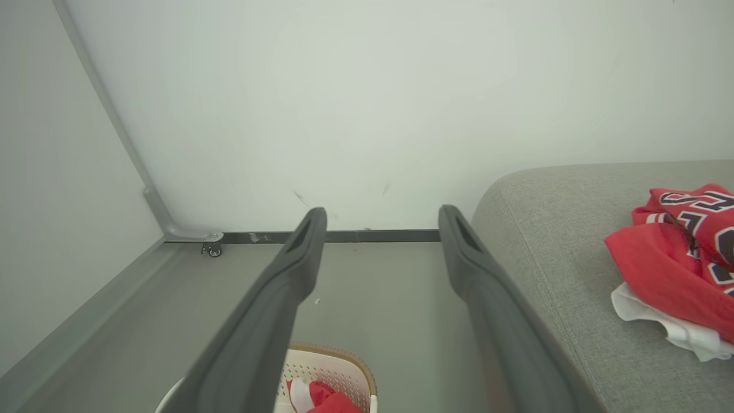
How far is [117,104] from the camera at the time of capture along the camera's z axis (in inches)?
29.54

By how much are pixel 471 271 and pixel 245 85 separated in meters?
0.746

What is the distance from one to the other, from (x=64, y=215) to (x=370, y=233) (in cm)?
76.0

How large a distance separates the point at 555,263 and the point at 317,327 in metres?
0.522

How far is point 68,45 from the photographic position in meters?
0.650

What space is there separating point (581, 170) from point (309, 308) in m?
0.618

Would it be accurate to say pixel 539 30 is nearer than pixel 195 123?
Yes

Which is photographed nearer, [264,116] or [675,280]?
[675,280]

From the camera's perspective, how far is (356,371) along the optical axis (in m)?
0.422

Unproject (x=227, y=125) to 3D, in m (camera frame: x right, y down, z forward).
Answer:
(-0.363, -0.205, 0.746)

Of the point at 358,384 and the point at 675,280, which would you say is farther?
the point at 358,384

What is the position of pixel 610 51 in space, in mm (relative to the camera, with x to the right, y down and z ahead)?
(467, -293, 531)

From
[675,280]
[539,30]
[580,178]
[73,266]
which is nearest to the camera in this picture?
[675,280]

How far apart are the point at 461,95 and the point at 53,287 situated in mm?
1015

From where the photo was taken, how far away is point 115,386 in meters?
0.581

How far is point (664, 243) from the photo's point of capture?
0.228m

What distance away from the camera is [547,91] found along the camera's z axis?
0.591 metres

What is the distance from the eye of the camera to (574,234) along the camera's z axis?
0.316 m

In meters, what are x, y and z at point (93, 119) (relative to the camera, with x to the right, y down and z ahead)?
(-0.703, -0.220, 0.710)

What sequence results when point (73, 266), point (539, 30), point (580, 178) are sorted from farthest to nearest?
point (73, 266), point (539, 30), point (580, 178)

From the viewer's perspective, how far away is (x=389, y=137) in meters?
0.700

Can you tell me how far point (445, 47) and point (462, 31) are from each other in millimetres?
41

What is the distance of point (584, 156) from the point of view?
65.2cm
